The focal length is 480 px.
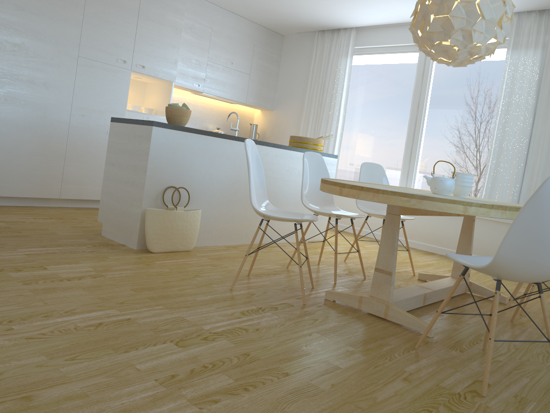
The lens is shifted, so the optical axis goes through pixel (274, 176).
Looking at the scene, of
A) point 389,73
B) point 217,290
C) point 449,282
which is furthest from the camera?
point 389,73

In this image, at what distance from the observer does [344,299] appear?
9.20ft

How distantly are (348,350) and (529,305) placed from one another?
2112 millimetres

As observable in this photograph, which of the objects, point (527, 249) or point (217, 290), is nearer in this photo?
point (527, 249)

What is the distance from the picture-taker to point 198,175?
3.82 metres

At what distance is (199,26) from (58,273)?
167 inches

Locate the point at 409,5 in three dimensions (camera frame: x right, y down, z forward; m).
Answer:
(1.49, -1.89, 5.25)

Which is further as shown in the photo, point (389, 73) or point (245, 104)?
point (245, 104)

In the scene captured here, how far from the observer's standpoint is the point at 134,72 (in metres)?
5.34

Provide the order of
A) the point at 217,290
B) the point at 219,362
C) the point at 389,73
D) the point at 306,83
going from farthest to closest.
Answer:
the point at 306,83 > the point at 389,73 > the point at 217,290 > the point at 219,362

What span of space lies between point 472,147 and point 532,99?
2.66 feet

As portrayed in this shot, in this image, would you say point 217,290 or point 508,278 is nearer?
point 508,278

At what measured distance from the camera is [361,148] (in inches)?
250

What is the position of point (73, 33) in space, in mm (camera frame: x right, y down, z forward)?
(-1998, -1422, 4721)

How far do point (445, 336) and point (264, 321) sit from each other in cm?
97

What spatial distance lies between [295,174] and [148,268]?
2.09 metres

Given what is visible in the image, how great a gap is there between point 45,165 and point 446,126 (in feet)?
14.5

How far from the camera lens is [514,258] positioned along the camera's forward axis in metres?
1.87

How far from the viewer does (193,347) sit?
1911mm

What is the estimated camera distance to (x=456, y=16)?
2912 mm

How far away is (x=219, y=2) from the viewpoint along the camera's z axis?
20.1 feet

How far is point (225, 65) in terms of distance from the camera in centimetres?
649

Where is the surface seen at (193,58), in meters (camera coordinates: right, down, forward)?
(-1.04, -1.51, 6.08)
